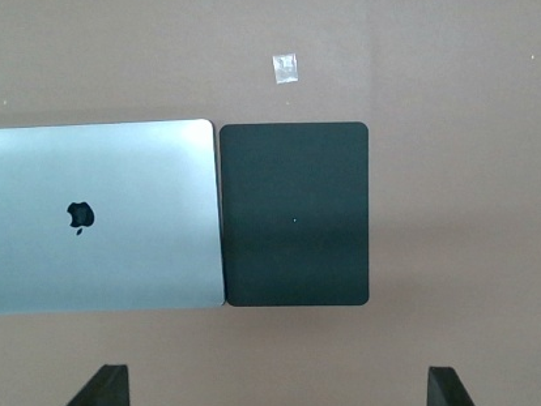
Query: I need the actual distance from the surface at x=346, y=73 to the closed laptop at x=81, y=217, not the on-screen one. Use millimetres. No need to be exact. Format: JSON
Result: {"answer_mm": 333}
Query: How far back from the lens is the closed laptop at x=81, y=217 (millimetres)? No need to be exact. Format: JSON
Result: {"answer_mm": 581}
Query: How far is the surface at x=346, y=73 from me, looking through this camera (millimetres)? No need to be exact. Format: JSON
Result: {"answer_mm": 537}
Query: What's the distance from my viewpoint to the surface at x=197, y=362 (millimetres)? No need to be exact. Format: JSON
Result: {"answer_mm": 606}
Query: Not the pixel distance, the real one: how far is the surface at x=241, y=127 from the surface at x=197, y=362 (millimetres)? No need to be exact. Format: JSON
Result: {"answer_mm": 279}
Query: What's the distance to the surface at x=522, y=319 from the camera position (millimetres)? No need to be exact. Format: JSON
Result: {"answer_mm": 560}
Query: Next, the distance between the surface at x=458, y=324 and the surface at x=522, y=319. Use millimetres. No need to be exact. Format: JSON
Result: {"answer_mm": 73}
